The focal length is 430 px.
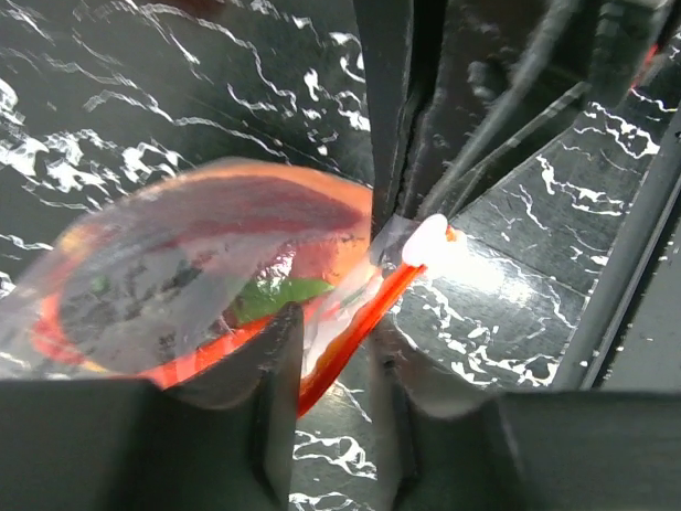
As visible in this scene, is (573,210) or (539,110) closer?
(539,110)

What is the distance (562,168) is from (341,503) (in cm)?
33.6

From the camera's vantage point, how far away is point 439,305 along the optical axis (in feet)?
1.164

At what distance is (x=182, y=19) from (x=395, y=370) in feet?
1.141

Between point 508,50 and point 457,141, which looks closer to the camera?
point 508,50

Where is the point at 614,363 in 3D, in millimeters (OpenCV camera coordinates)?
(236, 93, 366)

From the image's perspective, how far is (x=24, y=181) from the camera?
1.081 ft

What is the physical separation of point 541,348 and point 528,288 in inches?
2.07

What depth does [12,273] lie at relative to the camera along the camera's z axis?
0.330 m

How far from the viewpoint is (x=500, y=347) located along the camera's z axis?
1.180 ft

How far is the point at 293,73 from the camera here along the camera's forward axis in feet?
1.122

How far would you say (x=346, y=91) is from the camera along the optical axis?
13.59 inches

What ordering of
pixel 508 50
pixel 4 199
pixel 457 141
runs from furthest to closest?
pixel 4 199
pixel 457 141
pixel 508 50

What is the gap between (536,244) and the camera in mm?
360

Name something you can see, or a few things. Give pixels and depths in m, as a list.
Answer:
- white slider [426, 241]: 0.112 m

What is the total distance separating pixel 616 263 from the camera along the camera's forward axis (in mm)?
367

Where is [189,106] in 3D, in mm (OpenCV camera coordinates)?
(-119, -117, 337)

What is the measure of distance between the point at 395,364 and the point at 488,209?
0.949 ft
